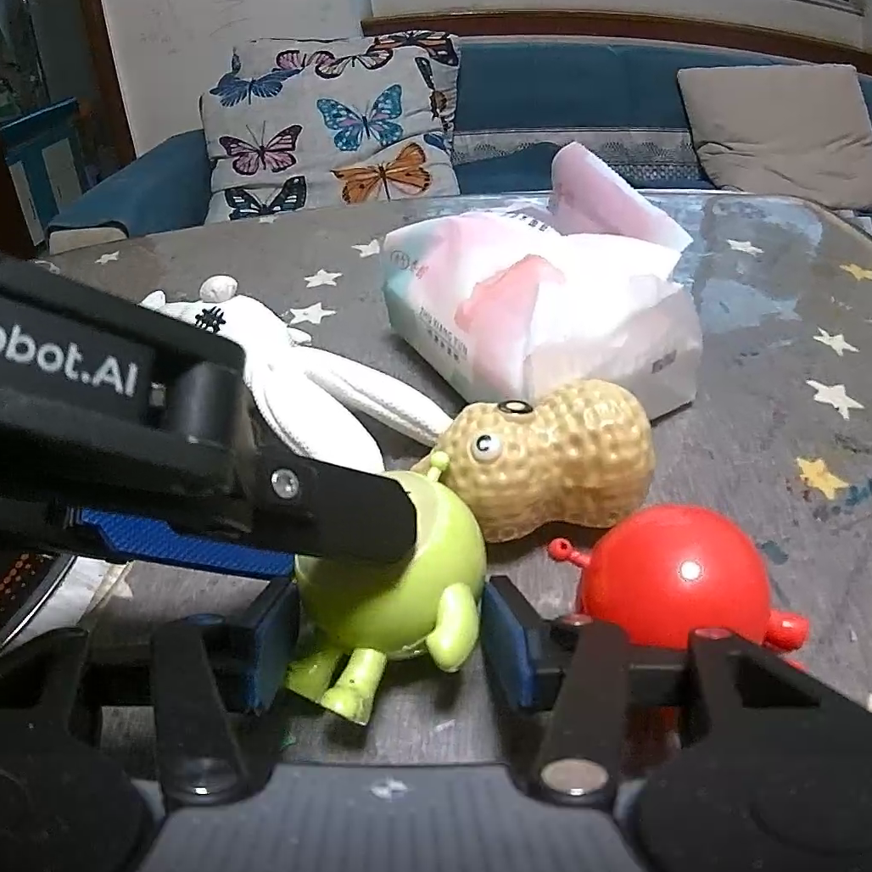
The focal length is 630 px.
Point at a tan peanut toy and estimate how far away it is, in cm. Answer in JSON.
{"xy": [565, 459], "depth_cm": 16.9}
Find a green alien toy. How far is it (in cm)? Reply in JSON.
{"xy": [419, 604], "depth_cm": 12.8}
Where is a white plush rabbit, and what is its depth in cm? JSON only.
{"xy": [301, 390], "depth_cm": 22.2}
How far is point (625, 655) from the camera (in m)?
0.09
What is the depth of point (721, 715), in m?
0.06
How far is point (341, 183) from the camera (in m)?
1.37
